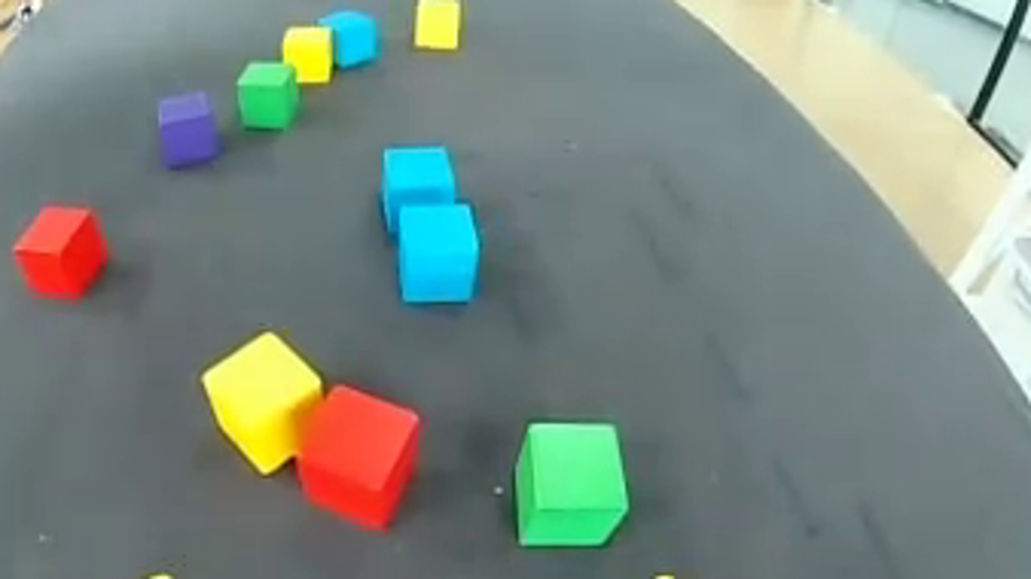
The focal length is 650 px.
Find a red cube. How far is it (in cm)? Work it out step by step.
Pixel: (361, 443)
Edge pixels: (336, 512), (377, 400)
Size in pixels = √((377 - 336)² + (512 - 400)²) = 119 px
Physical size ≈ 3.9 cm
Distance = focal length · physical size / size in pixels = 650 · 3.9 / 119 = 21.3 cm
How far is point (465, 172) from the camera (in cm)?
33.8
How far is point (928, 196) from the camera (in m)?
1.79
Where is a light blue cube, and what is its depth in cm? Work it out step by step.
Pixel: (434, 233)
Edge pixels: (439, 205), (439, 303)
Size in pixels = 303 - 205 = 98 px
Physical size ≈ 4.1 cm
Distance = focal length · physical size / size in pixels = 650 · 4.1 / 98 = 27.2 cm
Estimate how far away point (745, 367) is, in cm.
26.3
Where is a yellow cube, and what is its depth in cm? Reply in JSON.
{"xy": [266, 391], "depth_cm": 20.5}
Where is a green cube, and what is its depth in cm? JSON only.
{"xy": [571, 489], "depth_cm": 19.0}
